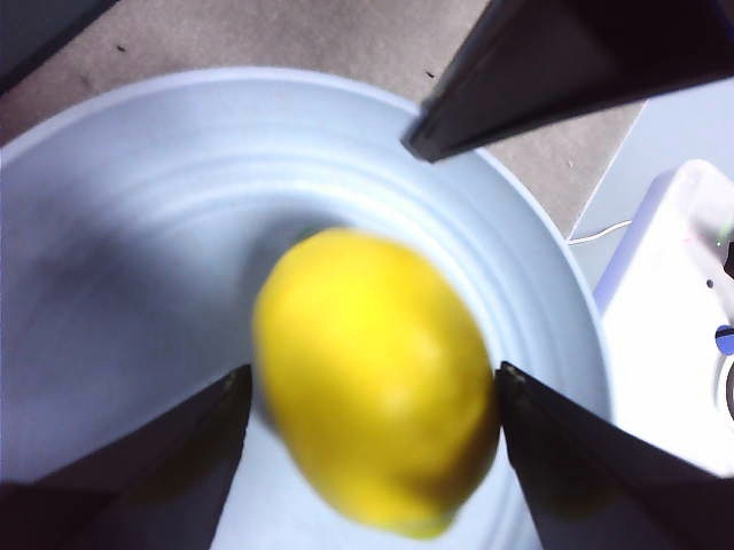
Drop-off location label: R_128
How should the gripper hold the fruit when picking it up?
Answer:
Close the fingers gently around its sides so it isn't crushed or bruised.
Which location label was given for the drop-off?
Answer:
R_128
how about the lemon at [374, 377], is it farther than 0.072 m from the camera
Answer:
Yes
dist point [332, 400] to point [418, 85] (metres)?
Answer:
0.241 m
Between the lemon at [374, 377] and the light blue plate at [116, 230], how far is it (metres)?
Answer:
0.129 m
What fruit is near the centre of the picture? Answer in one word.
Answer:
Lemon
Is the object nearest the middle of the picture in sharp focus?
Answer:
No, it's blurry.
